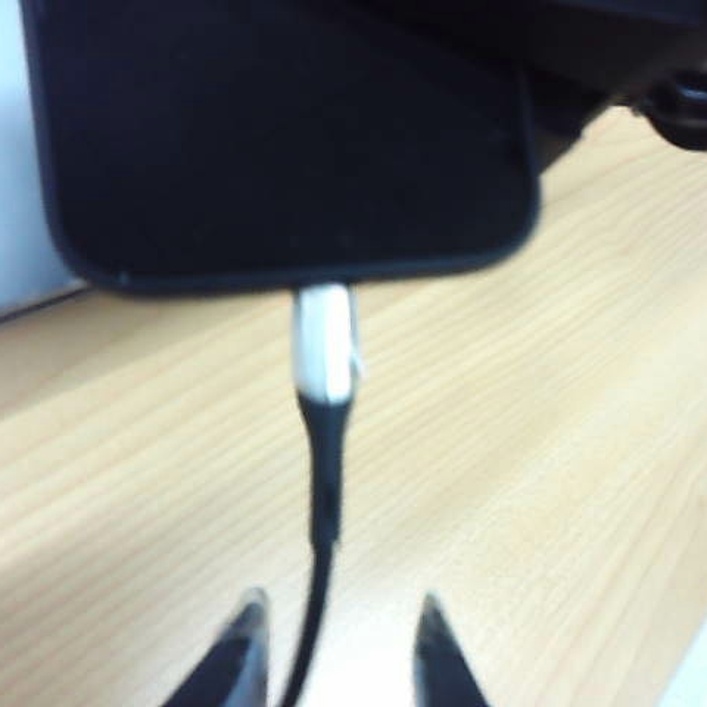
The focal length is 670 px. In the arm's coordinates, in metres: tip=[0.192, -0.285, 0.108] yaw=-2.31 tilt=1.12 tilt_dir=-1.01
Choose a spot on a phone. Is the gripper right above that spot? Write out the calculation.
Phone: pixel (283, 133)
Spot straight below the gripper: (193, 672)
Gap right in the image ≈ -0.023 m (measured in the arm's xy plane; from this camera angle, the point appears right of the landing spot)
Gap up in the image ≈ 0.071 m
Image right, in the arm's axes = (cos(yaw), sin(yaw)) = (cos(-2.31), sin(-2.31)) = (-0.674, -0.739)
Image up, in the arm's axes = (-sin(yaw), cos(yaw)) = (0.739, -0.674)
Move = gap right × image right + gap up × image up = -0.023 × (-0.674, -0.739) + 0.071 × (0.739, -0.674) = (0.068, -0.031) m
Goal = tip + move = (0.192, -0.285) + (0.068, -0.031) = (0.260, -0.316) m
Length of the move = √(0.068² + (-0.031)²) = 0.075 m
Lined up (within 0.02 m)? 0.075 ≥ 0.02, so no
